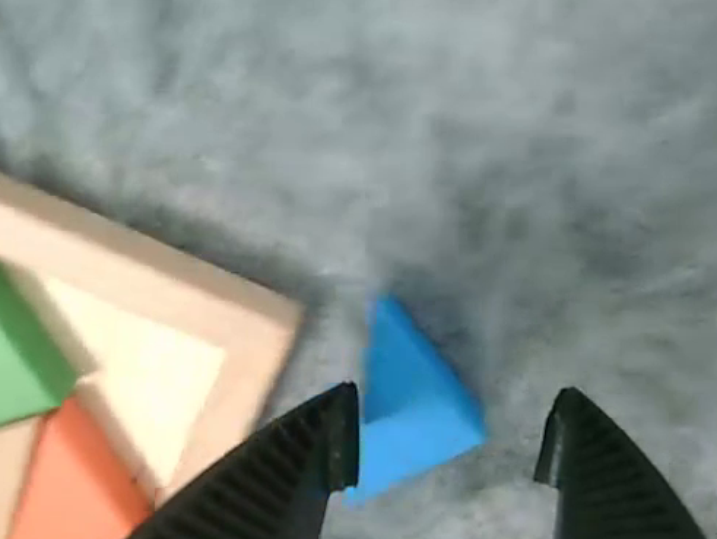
Looking at this photo, what's the depth of the spot at pixel [430, 452]?
A. 9 inches B. 5 inches C. 3 inches
B
If I drew a straight line from the spot at pixel [177, 154] to the spot at pixel [24, 69], how long would it be in inches? A rough figure will do.
1 inch
distance camera the spot at pixel [24, 69]
A. 4 inches B. 8 inches
A
Compute the depth of the spot at pixel [259, 57] in camera coordinates.
A. 4 inches B. 7 inches
A
Depth to the spot at pixel [551, 408], please.
A. 5 inches B. 1 inch C. 2 inches
A
Let me know whether the spot at pixel [177, 154] is farther from the camera than 3 inches.
A. No B. Yes
B
Depth of the spot at pixel [662, 273] from the viewer?
A. 2 inches B. 4 inches
B
What is the depth value of the spot at pixel [691, 357]?
A. 5 inches B. 3 inches
A
